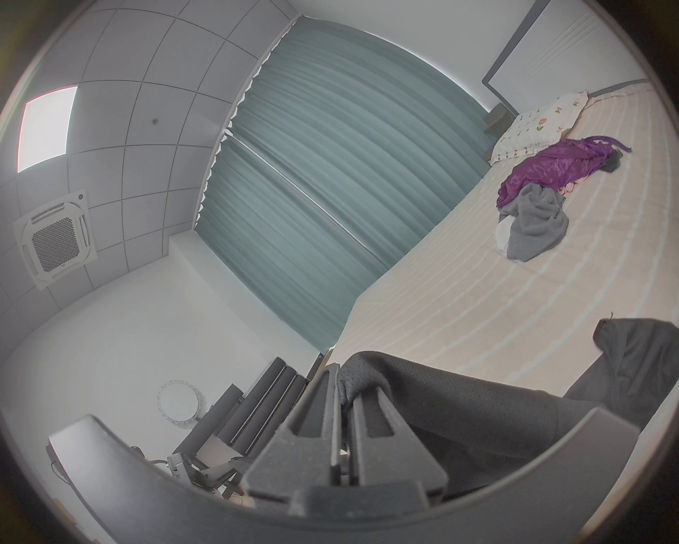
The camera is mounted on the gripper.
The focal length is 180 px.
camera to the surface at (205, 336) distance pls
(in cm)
About 199.5 centimeters from the camera.
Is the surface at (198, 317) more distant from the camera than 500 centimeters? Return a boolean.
False
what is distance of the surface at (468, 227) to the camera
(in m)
Somewhere near 0.727 meters.
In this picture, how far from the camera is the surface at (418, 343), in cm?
That's 49.6 centimeters.
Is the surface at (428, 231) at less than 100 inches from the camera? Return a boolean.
True
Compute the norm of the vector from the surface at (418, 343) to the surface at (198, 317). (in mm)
Approximately 2690 millimeters.
